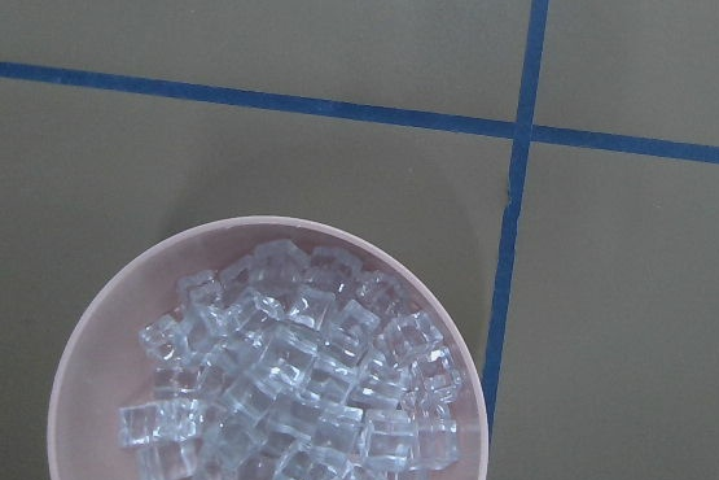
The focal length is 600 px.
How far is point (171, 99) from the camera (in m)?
0.374
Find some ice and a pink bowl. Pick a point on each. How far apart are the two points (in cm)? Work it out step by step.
Ice: at (165, 463), depth ≈ 31.8 cm
Pink bowl: at (105, 371), depth ≈ 30.2 cm
Offset in the image plane ≈ 5.8 cm
Depth offset = 31.8 - 30.2 = 1.6 cm
Distance = √(offset in the image plane² + depth offset²) = √(5.8² + 1.6²) = 6.0 cm
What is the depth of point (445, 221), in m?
0.366
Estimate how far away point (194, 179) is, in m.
0.373
